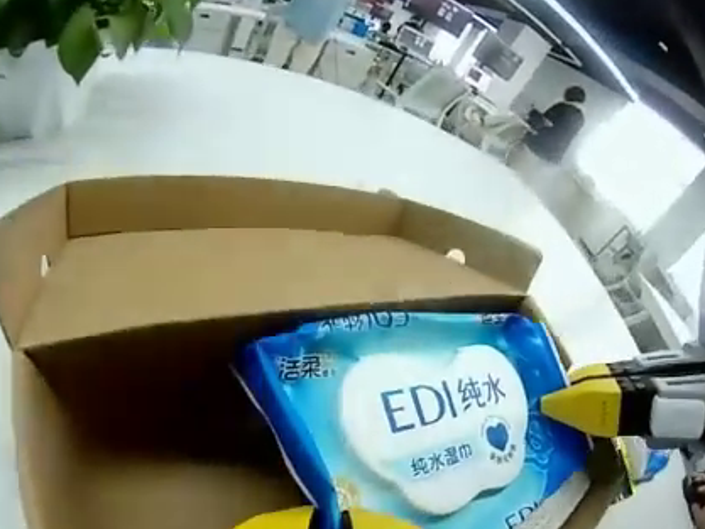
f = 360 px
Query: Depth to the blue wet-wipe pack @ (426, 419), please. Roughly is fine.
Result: approximately 13 centimeters
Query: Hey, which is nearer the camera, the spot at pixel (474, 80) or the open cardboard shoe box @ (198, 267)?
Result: the open cardboard shoe box @ (198, 267)
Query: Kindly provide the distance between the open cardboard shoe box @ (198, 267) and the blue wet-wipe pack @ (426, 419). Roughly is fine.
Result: approximately 13 centimeters
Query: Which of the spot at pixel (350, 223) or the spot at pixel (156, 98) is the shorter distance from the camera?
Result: the spot at pixel (350, 223)
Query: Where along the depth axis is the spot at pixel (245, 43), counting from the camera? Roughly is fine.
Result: approximately 258 centimeters
